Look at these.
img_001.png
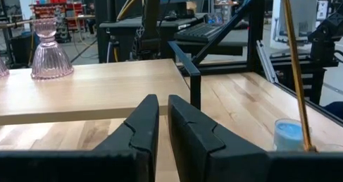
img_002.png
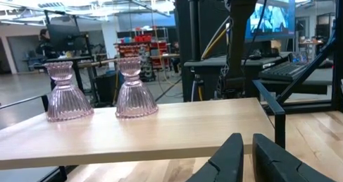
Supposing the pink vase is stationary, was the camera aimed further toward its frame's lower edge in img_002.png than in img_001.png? no
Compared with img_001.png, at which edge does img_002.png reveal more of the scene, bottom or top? top
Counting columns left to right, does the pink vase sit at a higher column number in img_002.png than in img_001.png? yes
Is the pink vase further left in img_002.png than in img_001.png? no
